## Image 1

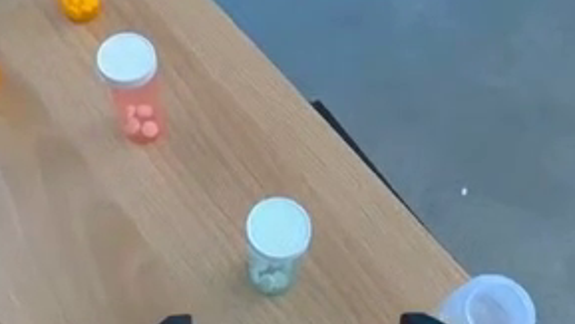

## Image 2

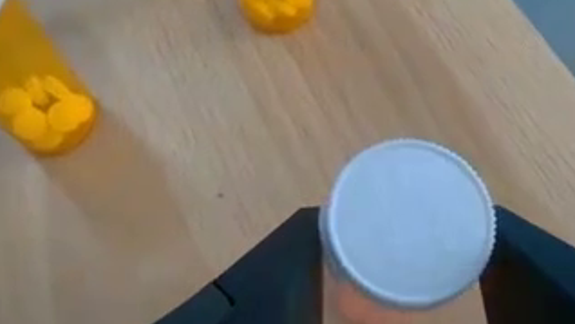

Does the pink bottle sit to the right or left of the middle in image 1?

left

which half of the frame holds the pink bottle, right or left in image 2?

right

